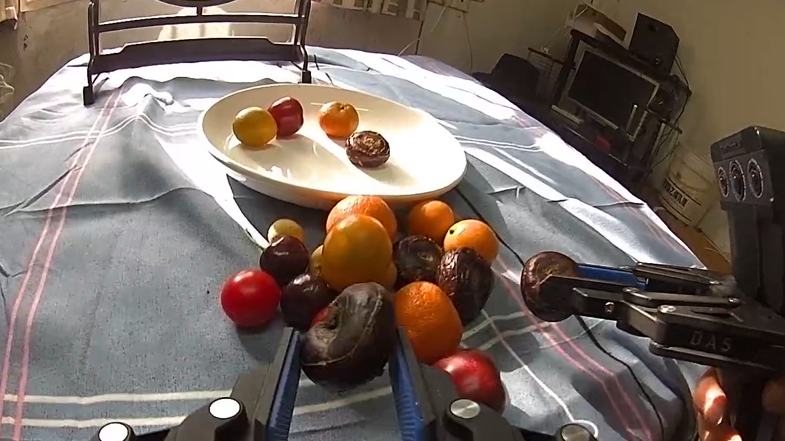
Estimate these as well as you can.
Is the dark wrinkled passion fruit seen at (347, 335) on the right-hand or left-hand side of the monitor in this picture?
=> left
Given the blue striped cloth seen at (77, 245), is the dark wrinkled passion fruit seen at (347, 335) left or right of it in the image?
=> right
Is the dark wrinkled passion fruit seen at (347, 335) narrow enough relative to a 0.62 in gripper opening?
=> no
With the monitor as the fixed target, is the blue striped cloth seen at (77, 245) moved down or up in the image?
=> up
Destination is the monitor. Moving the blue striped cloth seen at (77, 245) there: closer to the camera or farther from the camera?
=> farther
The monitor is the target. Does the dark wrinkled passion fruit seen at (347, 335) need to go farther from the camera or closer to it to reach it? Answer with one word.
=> farther
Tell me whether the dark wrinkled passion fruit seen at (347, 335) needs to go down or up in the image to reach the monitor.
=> up
